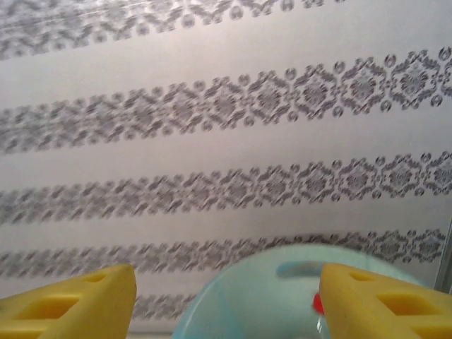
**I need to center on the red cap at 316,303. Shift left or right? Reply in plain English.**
To line up with the red cap at 316,303, the gripper must shift right.

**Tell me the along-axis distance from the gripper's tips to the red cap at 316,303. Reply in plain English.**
The approach-axis offset between the TCP and the red cap at 316,303 is 184mm.

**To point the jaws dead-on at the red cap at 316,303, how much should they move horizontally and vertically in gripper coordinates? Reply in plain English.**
To line the gripper up with the red cap at 316,303 in its own frame, it should move 119mm right and 242mm down.

